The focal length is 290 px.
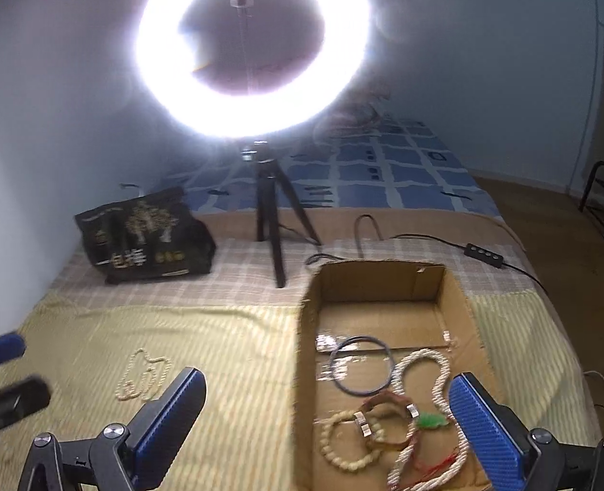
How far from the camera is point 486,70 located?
1.165m

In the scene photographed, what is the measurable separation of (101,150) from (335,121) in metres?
0.819

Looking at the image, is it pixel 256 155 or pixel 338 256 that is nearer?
pixel 256 155

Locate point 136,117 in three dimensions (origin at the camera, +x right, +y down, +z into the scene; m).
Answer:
(-0.536, -0.427, 0.779)

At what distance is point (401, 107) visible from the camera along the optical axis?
1.418 metres

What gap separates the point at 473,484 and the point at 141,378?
0.392m

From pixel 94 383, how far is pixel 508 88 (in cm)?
201.0

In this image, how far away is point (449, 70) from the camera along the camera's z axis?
122.9 cm

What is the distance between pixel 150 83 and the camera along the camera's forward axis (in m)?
0.297

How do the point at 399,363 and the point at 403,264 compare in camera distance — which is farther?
the point at 403,264

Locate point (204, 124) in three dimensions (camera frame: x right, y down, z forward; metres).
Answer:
(-0.127, -0.158, 0.343)

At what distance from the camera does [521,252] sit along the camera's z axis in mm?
442

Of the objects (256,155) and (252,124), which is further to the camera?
(256,155)

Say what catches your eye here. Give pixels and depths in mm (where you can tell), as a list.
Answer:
- pearl necklace (437, 383)
- dark bangle (361, 366)
- bead bracelet (347, 445)
- tripod (273, 220): 412 mm
- brown-strap watch (387, 423): 236 mm
- black printed bag (146, 239): 430 mm

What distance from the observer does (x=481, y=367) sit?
223mm

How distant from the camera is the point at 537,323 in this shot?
0.294 meters

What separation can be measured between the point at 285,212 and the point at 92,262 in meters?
0.394

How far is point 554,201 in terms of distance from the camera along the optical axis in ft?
4.309
